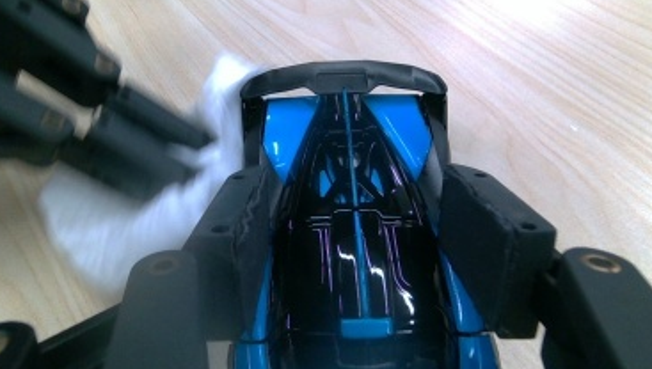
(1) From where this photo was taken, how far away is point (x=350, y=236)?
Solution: 0.095 m.
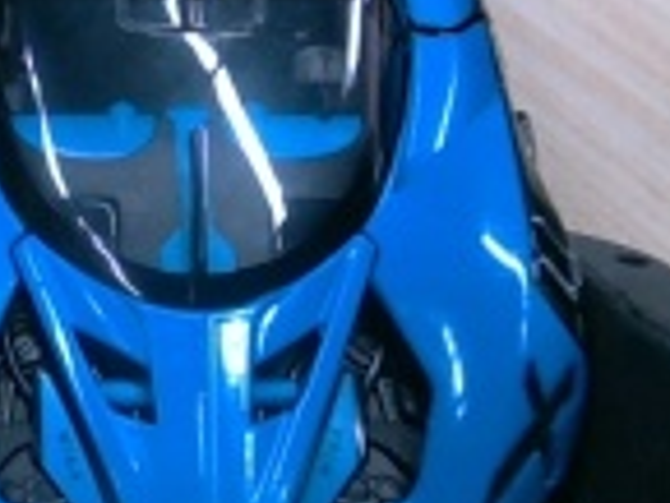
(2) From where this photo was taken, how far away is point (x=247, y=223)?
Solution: 0.091 m.
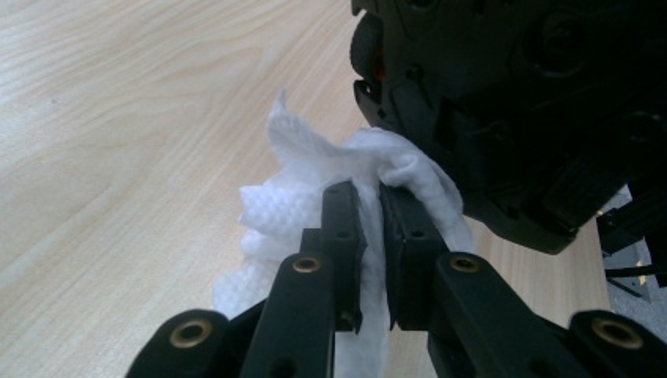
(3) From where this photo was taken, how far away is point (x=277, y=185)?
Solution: 0.126 m.
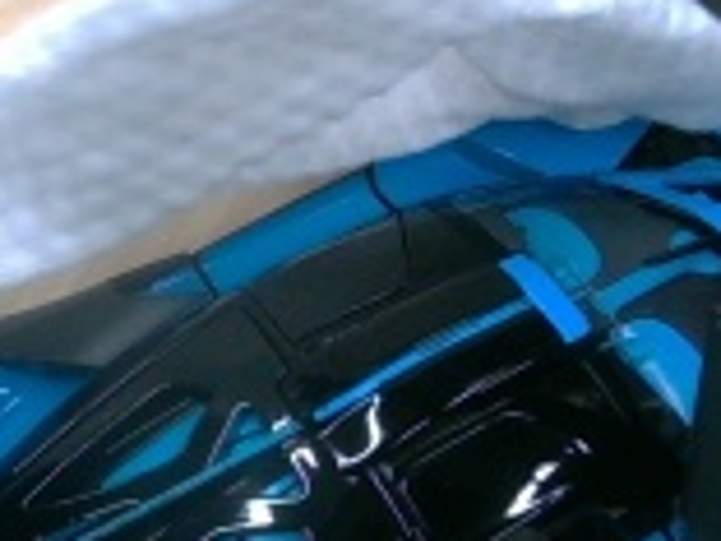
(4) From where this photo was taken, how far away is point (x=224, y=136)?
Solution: 0.104 m.
